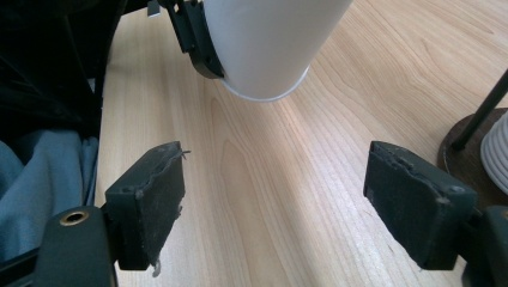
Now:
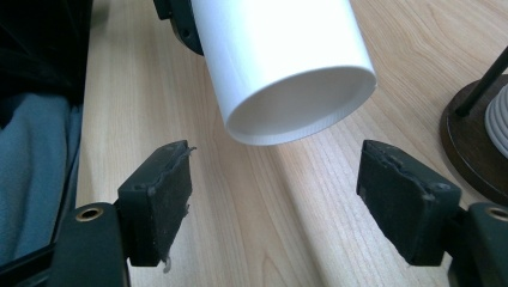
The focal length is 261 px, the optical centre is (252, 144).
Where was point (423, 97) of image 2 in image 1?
[421, 130]
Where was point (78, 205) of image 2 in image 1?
hidden
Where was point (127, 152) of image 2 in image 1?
hidden
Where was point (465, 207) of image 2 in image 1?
hidden
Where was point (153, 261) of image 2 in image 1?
on the gripper
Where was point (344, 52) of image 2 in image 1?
moved
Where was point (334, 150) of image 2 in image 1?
[336, 183]
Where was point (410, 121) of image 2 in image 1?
hidden
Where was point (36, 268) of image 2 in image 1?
on the gripper
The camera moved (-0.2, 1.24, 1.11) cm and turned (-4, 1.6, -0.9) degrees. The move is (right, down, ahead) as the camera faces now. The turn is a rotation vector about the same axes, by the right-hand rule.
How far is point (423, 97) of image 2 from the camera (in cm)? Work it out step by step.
Match in image 1: (421, 130)
Lens distortion: small
Corrected for the turn = (421, 130) rotated by (4, -1.6, 0.9) degrees = (412, 115)
Shift in y = 115 − 97 = 18 px
Pixels from centre = 115 − 144 = -29 px
Depth = (focal length × move down − pixels from centre × move ahead) / shift = (261 × 1.24 − (-29) × 1.11) / 18 = (323.64 − (-32.19)) / 18 = 355.83 / 18 = 19.8 cm
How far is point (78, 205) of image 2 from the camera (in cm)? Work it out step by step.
Match in image 1: hidden, so can't triangulate
Estimated depth ≈ 19.7 cm
